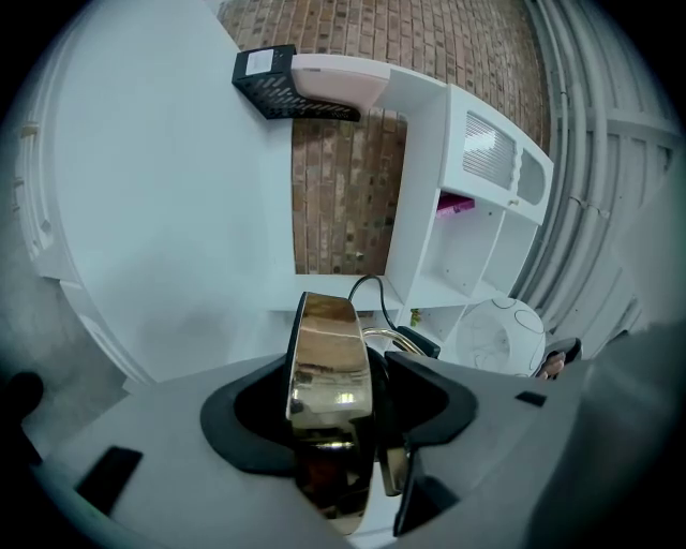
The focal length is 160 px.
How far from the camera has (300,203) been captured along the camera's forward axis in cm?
65.2

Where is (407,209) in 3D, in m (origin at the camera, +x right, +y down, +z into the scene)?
(0.229, -0.238, 0.549)

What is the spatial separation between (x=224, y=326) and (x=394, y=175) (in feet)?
2.66

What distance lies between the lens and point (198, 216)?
218 mm

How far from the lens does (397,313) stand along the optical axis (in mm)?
591

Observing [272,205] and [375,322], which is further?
[375,322]

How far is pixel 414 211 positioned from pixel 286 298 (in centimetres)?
54.4

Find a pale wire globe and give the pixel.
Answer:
(498,336)

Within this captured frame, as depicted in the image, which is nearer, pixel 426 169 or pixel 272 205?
pixel 426 169

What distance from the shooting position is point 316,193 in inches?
25.24

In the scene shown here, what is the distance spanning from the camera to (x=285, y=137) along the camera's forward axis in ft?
1.49

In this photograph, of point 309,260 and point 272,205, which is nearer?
point 272,205

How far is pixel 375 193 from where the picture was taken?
66.5 centimetres

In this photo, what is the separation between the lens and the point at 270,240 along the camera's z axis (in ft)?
1.99

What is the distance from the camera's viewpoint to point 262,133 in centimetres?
38.4

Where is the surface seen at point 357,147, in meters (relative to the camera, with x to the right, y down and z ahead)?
(0.050, -0.521, 0.562)

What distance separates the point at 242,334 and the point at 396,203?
77.9cm

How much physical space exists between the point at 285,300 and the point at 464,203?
739 millimetres
